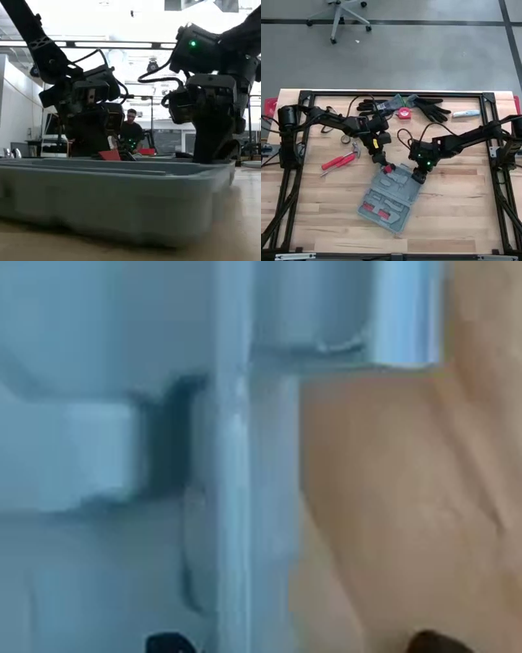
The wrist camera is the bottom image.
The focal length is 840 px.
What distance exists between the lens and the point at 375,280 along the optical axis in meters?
0.093

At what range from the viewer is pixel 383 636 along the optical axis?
10.7 cm

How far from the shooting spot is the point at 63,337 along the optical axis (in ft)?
0.369

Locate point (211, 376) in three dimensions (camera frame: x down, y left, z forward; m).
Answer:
(-0.010, 0.006, 0.105)

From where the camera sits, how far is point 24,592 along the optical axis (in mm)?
116

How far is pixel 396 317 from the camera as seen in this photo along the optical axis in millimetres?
93

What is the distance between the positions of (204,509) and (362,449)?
2.1cm

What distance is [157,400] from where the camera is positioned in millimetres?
108

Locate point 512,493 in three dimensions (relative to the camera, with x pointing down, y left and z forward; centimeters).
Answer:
(0.4, -3.0, 10.1)

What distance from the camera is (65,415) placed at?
10.5cm

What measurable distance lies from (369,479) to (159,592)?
3.1cm

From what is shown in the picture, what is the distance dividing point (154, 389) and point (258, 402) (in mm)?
17

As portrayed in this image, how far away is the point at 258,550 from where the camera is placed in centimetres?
9.8

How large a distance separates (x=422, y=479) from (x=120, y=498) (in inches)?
1.47

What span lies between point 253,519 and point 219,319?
0.90 inches

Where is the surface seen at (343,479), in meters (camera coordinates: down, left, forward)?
(0.003, -0.011, 0.109)

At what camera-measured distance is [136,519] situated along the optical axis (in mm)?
110
